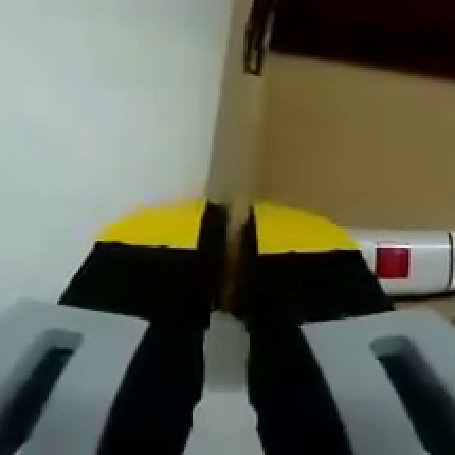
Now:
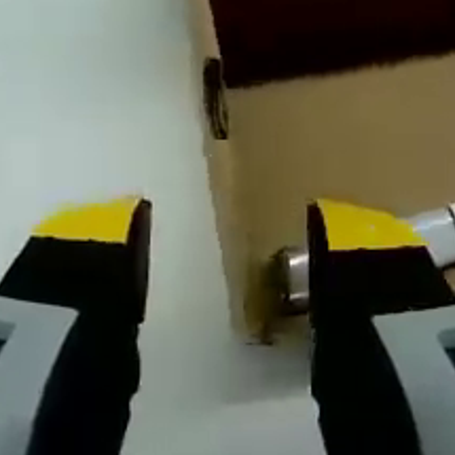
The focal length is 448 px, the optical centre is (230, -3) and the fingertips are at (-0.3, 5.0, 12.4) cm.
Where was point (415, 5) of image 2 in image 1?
out of view
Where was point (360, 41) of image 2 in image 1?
[409, 41]
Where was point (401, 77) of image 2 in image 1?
[438, 90]
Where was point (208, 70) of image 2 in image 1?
[258, 2]
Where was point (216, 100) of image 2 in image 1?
[259, 30]
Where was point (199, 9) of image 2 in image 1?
out of view
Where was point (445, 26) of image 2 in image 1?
out of view
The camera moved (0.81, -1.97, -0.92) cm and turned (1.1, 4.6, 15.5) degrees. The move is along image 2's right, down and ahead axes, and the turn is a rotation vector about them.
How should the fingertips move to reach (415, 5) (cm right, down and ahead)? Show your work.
Match in image 1: out of view, so can't triangulate
Depth ≈ 24.2 cm
Right of the camera ≈ 10.7 cm
Down from the camera ≈ 0.4 cm
Offset = (right, down, depth) - fingertips = (10.7, 0.4, 24.2) - (-0.3, 5.0, 12.4) = (11.0, -4.6, 11.8) cm
Between the fingers? no
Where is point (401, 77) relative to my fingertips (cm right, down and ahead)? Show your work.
Match in image 1: (438, 90)
Lens distortion: large, but it has little effect on this depth
With the camera's turn undone = (438, 90) rotated by (-1.1, -4.6, -15.5) degrees = (414, 43)
Shift in y = 43 - 77 = -34 px
Pixels from centre = 43 - (-3) = 46 px
Depth = (focal length × move down - pixels from centre × move ahead) / shift = (448 × (-1.97) - 46 × (-0.92)) / (-34) = (-882.56 - (-42.32)) / (-34) = -840.24 / (-34) = 24.7 cm
Right of the camera ≈ 10.1 cm
Down from the camera ≈ 4.7 cm
Offset = (right, down, depth) - fingertips = (10.1, 4.7, 24.7) - (-0.3, 5.0, 12.4) = (10.4, -0.3, 12.3) cm
Between the fingers? no
